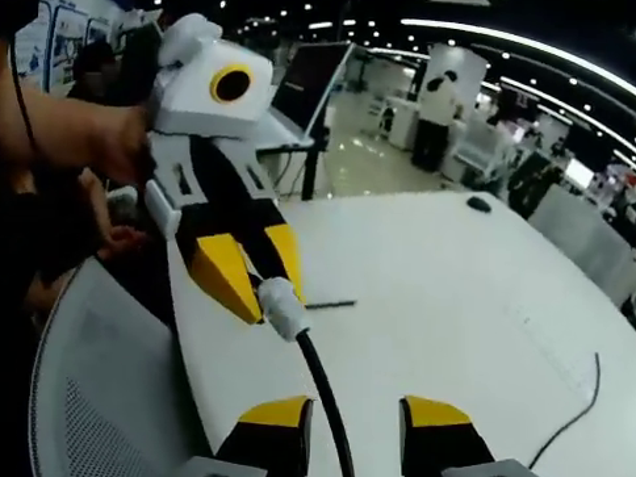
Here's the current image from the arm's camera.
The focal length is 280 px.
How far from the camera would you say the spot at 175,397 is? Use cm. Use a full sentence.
The z-distance from the camera to the spot at 175,397 is 26.4cm.
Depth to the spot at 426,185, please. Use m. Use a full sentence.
The spot at 426,185 lies at roughly 3.150m from the camera.
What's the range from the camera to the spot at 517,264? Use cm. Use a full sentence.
The z-distance from the camera to the spot at 517,264 is 62.3cm.
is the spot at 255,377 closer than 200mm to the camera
No
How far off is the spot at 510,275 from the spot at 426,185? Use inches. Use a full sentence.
The direct distance between the spot at 426,185 and the spot at 510,275 works out to 110.2in.
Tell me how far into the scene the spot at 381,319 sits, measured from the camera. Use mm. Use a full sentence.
From the viewpoint of this photo, the spot at 381,319 is 414mm away.
